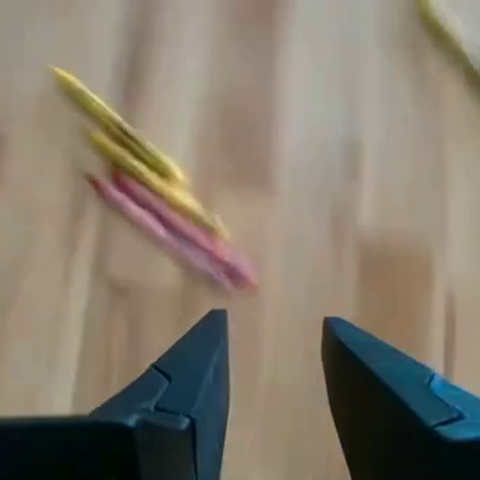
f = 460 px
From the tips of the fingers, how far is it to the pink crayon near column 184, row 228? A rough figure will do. 13 centimetres
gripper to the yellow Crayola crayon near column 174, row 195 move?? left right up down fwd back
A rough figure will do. left: 5 centimetres, up: 0 centimetres and forward: 13 centimetres
